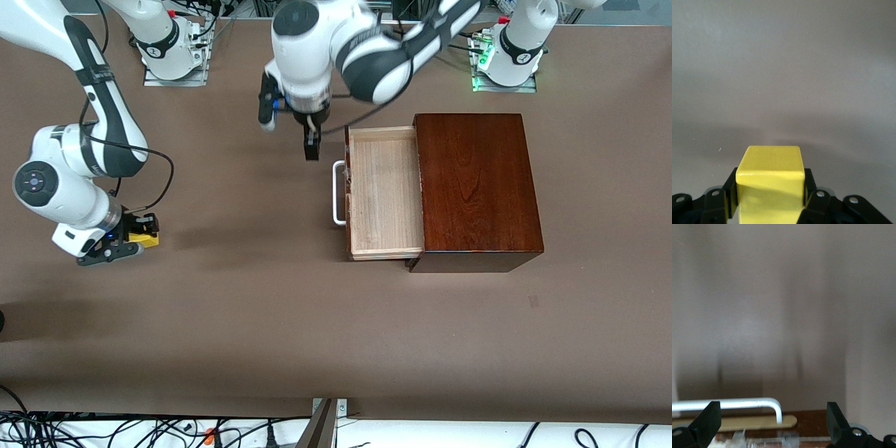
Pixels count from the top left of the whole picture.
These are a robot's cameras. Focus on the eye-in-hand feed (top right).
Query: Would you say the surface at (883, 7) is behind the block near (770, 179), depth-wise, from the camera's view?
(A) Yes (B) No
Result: A
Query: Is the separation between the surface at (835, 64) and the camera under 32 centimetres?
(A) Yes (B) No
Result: A
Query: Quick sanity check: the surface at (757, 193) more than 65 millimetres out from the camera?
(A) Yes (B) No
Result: A
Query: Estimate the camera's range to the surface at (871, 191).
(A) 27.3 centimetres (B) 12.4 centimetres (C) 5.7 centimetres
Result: A
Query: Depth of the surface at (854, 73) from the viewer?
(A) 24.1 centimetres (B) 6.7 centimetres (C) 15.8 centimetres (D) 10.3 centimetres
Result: A
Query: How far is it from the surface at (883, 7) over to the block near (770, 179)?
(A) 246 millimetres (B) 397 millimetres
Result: A
